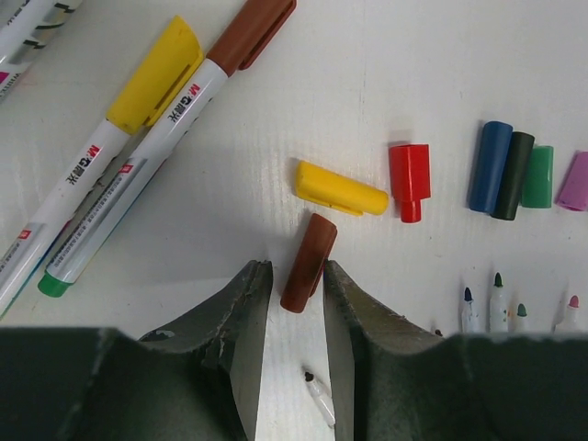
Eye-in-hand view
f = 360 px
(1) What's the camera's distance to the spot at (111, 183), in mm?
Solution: 124 mm from the camera.
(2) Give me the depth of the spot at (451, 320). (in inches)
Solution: Roughly 7.4 in from the viewpoint.
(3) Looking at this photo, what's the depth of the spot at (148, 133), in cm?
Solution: Maybe 12.4 cm.
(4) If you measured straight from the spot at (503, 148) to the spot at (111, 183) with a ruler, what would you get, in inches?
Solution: approx 6.5 in
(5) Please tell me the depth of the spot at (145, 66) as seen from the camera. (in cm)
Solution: It's 11.8 cm away.
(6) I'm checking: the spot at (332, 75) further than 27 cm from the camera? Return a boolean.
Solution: false
